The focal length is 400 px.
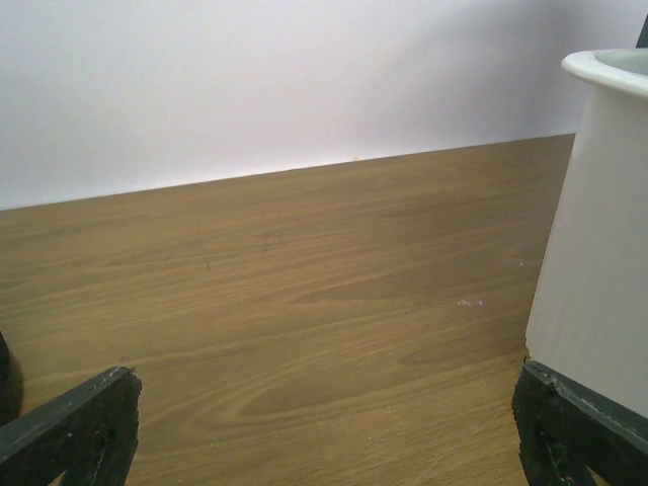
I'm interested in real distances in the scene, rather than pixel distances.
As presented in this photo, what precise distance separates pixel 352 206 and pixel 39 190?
0.33 m

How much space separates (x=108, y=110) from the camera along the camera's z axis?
39.1 centimetres

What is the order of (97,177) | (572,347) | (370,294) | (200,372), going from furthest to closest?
(97,177)
(370,294)
(200,372)
(572,347)

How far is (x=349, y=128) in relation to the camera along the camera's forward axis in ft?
1.61

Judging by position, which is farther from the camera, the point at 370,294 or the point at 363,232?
the point at 363,232

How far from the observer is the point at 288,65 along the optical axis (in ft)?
1.40

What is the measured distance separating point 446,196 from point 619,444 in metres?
0.37

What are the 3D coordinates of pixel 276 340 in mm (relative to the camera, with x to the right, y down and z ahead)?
(-29, 59, 250)

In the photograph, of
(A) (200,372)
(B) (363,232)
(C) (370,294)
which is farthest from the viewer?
(B) (363,232)

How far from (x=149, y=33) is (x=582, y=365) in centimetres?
42.2

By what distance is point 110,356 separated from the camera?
0.24 meters

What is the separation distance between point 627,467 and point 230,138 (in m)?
0.44

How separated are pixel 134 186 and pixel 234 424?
328mm

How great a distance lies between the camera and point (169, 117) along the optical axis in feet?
1.36

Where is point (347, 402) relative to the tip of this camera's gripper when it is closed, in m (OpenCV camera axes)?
(0.013, 0.050, 0.119)

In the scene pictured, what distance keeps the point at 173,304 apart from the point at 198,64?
0.25m

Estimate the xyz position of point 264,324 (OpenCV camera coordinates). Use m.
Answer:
(-0.038, 0.051, 0.261)

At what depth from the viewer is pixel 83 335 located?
0.826 feet

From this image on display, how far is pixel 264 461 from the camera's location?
0.19 m

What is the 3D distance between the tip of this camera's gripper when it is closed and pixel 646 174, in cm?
12.1

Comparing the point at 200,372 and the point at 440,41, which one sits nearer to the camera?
the point at 200,372

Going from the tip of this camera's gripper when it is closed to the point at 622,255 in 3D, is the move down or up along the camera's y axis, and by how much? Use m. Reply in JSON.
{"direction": "up", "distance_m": 0.031}

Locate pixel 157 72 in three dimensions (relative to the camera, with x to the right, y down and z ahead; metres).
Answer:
(-0.162, -0.172, 0.387)

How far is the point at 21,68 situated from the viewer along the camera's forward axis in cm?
35.0

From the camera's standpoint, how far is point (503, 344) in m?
0.25

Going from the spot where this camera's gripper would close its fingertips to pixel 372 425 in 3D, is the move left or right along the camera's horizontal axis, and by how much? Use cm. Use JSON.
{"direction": "right", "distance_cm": 2.5}
